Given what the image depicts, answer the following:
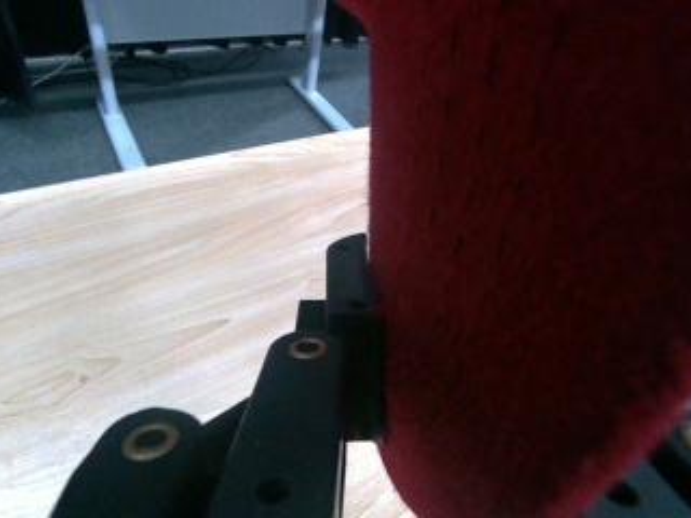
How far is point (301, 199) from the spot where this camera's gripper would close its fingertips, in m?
0.322

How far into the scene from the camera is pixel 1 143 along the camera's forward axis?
1.368 meters

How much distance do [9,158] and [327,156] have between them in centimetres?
128.1

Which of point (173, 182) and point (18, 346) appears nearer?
point (18, 346)

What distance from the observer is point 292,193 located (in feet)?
1.412

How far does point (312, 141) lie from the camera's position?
503 mm

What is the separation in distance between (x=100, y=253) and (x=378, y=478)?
0.250 m

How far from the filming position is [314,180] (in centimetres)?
45.1

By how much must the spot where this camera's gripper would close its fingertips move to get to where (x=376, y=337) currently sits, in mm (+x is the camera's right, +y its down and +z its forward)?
(-2, 8, -26)

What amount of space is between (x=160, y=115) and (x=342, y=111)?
66.5 centimetres

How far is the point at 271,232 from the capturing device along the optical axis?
1.269ft

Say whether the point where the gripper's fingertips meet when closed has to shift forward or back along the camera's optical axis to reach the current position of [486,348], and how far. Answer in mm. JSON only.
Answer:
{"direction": "back", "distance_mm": 51}

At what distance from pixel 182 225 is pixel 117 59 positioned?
1.816 metres

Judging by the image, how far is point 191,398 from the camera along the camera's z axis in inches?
10.71

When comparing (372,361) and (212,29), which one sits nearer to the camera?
(372,361)

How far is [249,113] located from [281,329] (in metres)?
1.552

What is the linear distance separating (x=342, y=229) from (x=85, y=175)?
119.9 cm

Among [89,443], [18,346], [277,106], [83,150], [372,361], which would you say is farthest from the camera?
[277,106]

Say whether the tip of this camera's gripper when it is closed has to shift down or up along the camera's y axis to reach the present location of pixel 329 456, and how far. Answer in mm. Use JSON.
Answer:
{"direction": "down", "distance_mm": 16}

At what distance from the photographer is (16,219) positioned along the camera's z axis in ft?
1.152

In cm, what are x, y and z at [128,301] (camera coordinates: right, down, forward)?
(-14.8, 2.9, 31.4)

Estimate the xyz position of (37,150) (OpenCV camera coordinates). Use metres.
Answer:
(-0.924, -0.328, 1.372)

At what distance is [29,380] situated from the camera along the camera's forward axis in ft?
0.864

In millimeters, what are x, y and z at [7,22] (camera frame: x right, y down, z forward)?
(-866, -606, 1166)

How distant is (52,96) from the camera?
1595 millimetres

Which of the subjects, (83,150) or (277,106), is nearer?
(83,150)

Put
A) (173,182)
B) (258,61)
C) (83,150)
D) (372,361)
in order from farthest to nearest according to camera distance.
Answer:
(258,61), (83,150), (173,182), (372,361)
